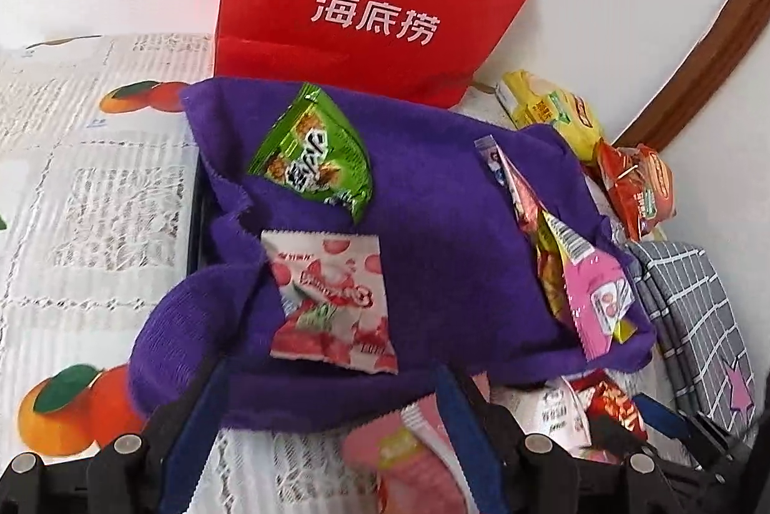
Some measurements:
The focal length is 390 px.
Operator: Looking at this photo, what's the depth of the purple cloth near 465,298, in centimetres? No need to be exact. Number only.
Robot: 23
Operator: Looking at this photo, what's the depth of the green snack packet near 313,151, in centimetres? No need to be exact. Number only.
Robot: 21
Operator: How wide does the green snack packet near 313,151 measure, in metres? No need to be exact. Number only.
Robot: 0.06
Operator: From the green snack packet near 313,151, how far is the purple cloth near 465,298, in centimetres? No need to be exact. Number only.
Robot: 13
